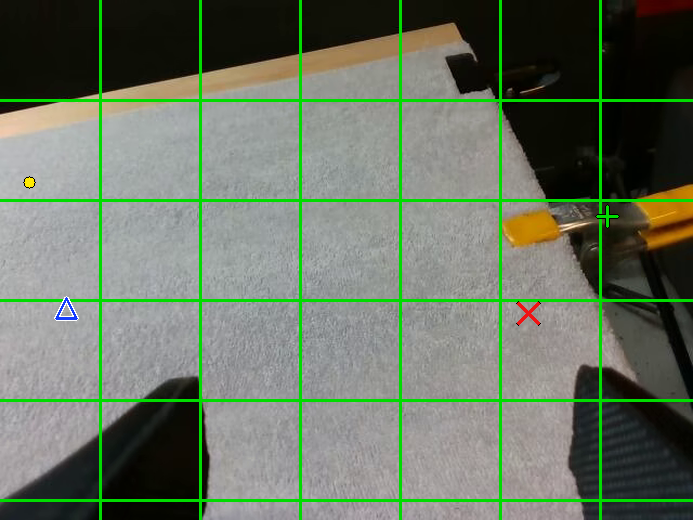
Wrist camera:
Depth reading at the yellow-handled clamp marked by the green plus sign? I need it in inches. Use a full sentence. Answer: Relative to the camera, the yellow-handled clamp marked by the green plus sign sits at a depth of 18.6 inches.
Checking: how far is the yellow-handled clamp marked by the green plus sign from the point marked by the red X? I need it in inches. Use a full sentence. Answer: The segment joining the yellow-handled clamp marked by the green plus sign and the point marked by the red X has a length of 4.4 inches.
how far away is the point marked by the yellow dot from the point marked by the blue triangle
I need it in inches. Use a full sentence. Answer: distance from the point marked by the blue triangle to the point marked by the yellow dot is roughly 7.3 inches
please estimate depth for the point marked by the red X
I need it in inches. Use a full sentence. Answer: Seen from the camera, the point marked by the red X lies at a depth of 16.4 inches.
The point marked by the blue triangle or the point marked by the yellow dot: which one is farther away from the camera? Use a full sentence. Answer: Of the point marked by the blue triangle and the point marked by the yellow dot, the more remote from the camera is the point marked by the yellow dot.
